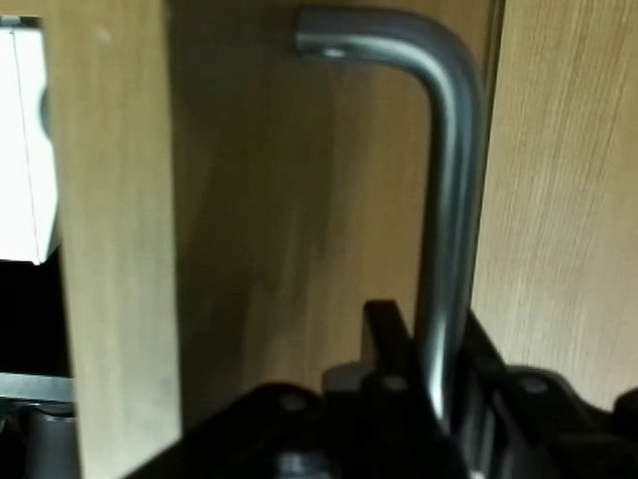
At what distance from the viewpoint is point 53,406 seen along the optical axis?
628 millimetres

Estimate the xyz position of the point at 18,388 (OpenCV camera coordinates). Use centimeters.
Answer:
(-26.2, 13.0, 60.9)

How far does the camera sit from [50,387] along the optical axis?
60.6cm

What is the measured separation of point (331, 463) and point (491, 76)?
1.381ft

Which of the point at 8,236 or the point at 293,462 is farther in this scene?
the point at 8,236

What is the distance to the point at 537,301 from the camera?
53.5 centimetres

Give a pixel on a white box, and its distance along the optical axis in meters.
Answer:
(7, 147), 0.538 meters

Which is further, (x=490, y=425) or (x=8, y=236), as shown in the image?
(x=8, y=236)

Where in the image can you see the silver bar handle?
(458, 167)

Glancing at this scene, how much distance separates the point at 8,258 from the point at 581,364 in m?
0.455

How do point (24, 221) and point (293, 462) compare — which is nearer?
point (293, 462)

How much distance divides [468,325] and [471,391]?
0.016m

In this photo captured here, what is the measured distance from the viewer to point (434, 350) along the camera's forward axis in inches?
5.56

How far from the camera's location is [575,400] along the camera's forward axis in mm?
124

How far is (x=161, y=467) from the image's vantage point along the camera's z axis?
0.100m

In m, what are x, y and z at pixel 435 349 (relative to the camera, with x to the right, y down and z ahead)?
(0.023, 0.022, 0.141)

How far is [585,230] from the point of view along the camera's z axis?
517 mm

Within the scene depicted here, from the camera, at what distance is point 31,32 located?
536 millimetres
